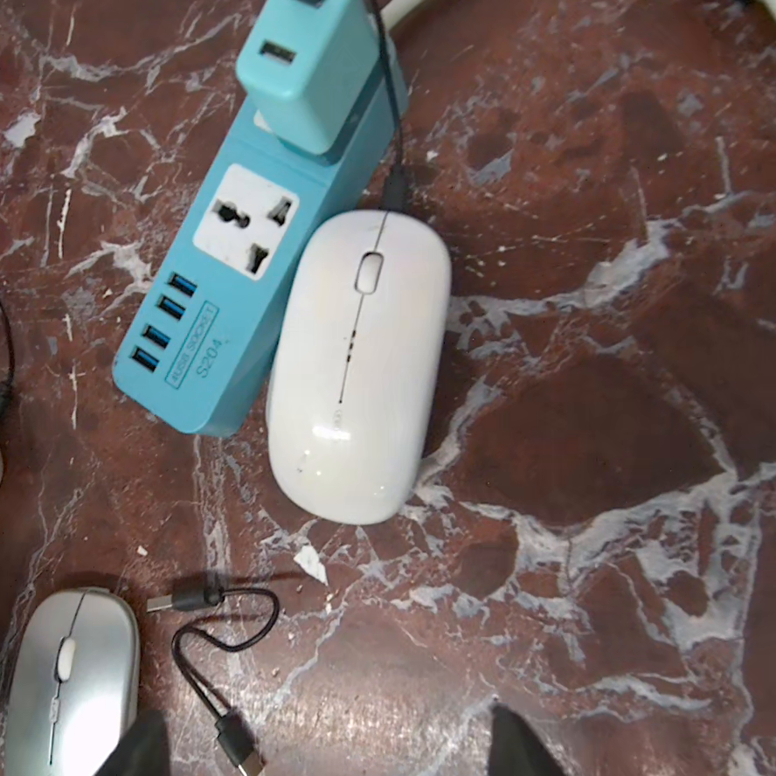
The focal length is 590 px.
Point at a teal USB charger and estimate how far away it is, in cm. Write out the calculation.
Position in the image: (311, 47)
Endpoints: (256, 23), (365, 83)
Apparent size = √((365 − 256)² + (83 − 23)²) = 124 px
Physical size ≈ 3.9 cm
Distance = focal length × physical size ÷ apparent size = 590 × 3.9 ÷ 124 = 18.6 cm
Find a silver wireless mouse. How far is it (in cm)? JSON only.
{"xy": [78, 654], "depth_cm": 24.5}
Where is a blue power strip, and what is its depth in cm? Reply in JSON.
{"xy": [195, 356], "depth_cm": 23.0}
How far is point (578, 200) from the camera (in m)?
0.225
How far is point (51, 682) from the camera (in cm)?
24.4
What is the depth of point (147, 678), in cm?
25.8
